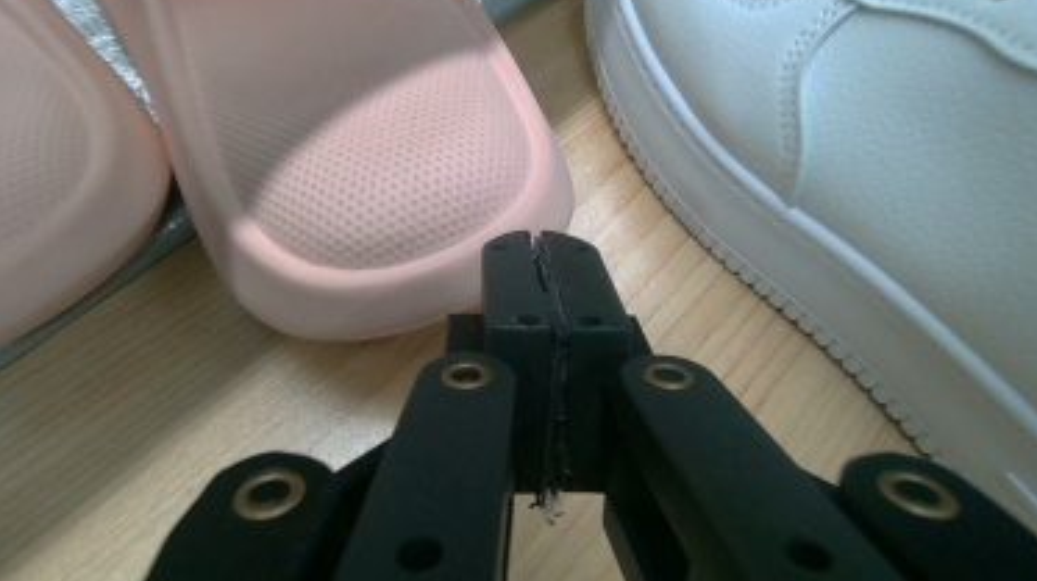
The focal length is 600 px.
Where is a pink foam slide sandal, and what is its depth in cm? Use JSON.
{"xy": [365, 157], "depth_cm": 12.8}
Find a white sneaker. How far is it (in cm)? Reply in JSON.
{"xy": [843, 95], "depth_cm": 13.5}
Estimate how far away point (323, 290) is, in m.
0.12
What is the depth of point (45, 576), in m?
0.13
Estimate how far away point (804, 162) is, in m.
0.14
